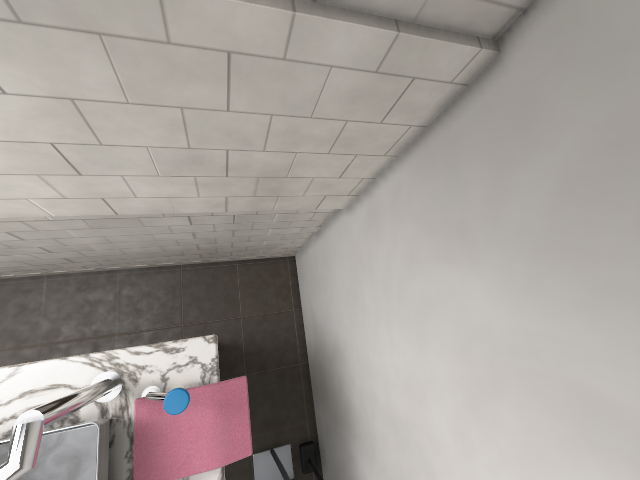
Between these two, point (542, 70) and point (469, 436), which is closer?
point (542, 70)

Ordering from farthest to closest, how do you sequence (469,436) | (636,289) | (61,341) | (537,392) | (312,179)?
(61,341) > (312,179) > (469,436) > (537,392) > (636,289)

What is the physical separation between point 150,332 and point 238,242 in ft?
2.211

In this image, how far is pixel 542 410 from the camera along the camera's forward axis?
445 mm

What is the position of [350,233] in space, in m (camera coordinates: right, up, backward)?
(0.109, 0.023, -1.056)

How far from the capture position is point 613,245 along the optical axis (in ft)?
1.160

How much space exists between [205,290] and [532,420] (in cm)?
152.4

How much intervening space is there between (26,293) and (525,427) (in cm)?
195.5

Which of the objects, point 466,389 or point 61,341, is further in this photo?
point 61,341

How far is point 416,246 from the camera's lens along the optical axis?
0.707 meters

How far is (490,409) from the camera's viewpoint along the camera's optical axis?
1.751 feet

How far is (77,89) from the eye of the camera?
0.428 meters

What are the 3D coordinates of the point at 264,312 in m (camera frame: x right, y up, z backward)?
(-0.318, -0.416, -1.701)

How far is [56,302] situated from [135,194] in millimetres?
1129

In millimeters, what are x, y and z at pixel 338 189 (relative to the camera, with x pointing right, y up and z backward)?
(56, 154, -906)

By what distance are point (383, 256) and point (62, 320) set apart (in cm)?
155.8

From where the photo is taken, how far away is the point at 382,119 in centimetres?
60.0

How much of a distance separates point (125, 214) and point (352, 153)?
671 millimetres

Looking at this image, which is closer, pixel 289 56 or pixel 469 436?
pixel 289 56

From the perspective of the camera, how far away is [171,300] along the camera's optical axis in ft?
5.178

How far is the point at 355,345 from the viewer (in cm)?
107.1

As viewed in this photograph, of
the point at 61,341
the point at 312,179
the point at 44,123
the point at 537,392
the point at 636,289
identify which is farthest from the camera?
the point at 61,341

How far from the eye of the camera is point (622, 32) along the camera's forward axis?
0.335 meters
